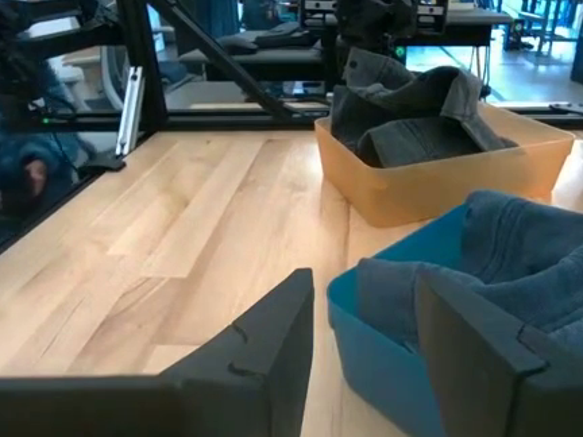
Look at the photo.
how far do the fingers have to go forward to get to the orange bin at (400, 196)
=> About 0.306 metres.
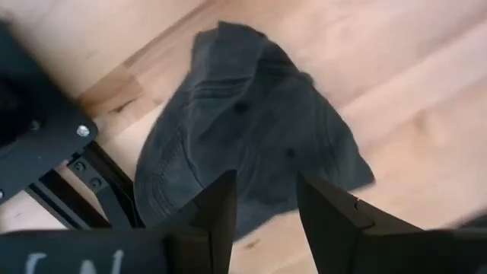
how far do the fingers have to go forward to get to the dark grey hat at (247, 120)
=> About 0.096 metres.
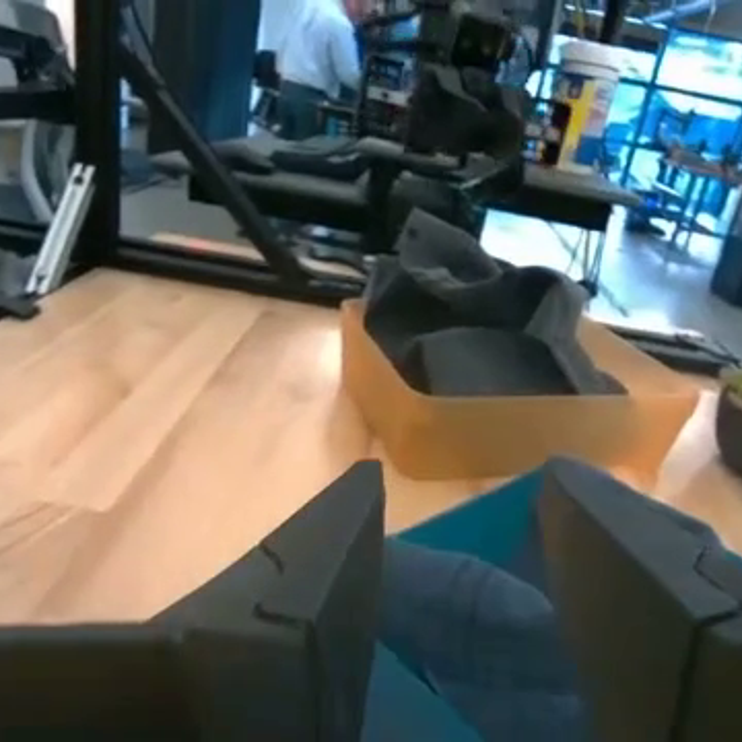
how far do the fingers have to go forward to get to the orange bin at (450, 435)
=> About 0.303 metres.
